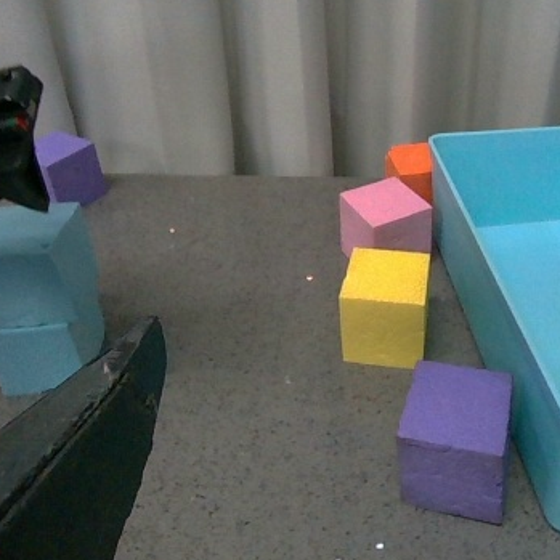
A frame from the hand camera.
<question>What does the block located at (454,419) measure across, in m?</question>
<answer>About 0.059 m</answer>
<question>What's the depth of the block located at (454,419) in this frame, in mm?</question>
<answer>About 356 mm</answer>
